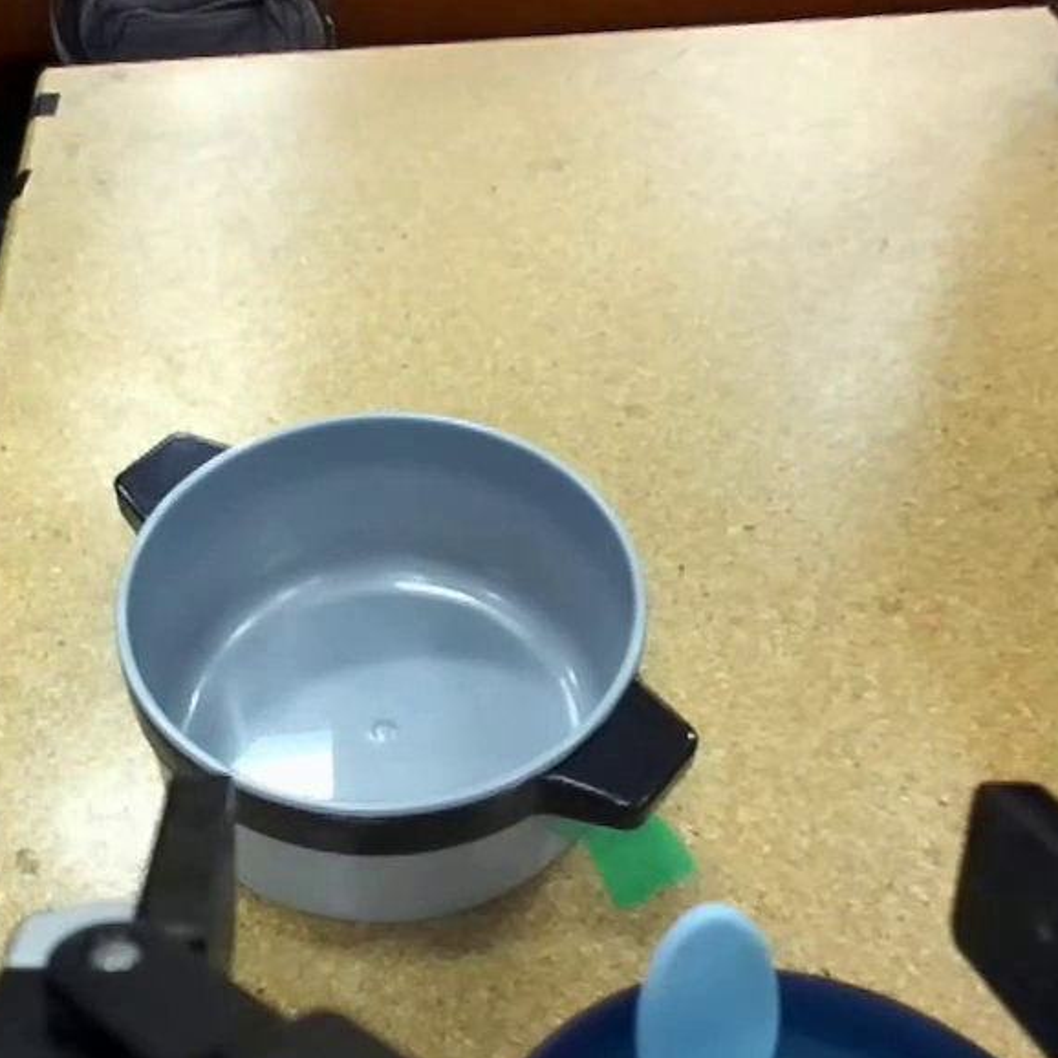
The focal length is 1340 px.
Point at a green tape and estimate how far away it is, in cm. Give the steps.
Location: (639, 866)
Edge pixels: (597, 871), (671, 824)
Apparent size = sqrt((671 - 597)^2 + (871 - 824)^2) = 88 px
Actual size ≈ 2.3 cm
Depth = focal length * actual size / apparent size = 1340 * 2.3 / 88 = 35.0 cm
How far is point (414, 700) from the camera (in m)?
0.363
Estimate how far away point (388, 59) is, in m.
0.588
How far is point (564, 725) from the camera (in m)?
0.354
